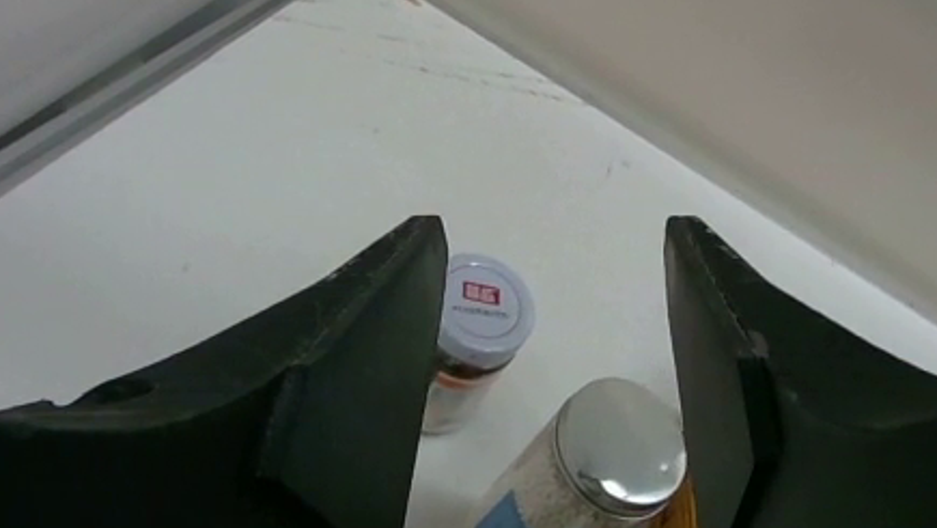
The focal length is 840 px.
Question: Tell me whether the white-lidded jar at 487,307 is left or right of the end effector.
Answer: Left

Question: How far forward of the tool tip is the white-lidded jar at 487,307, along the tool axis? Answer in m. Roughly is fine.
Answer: 0.13m

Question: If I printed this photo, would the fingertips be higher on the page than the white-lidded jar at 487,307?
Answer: Yes

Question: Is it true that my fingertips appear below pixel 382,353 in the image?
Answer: No

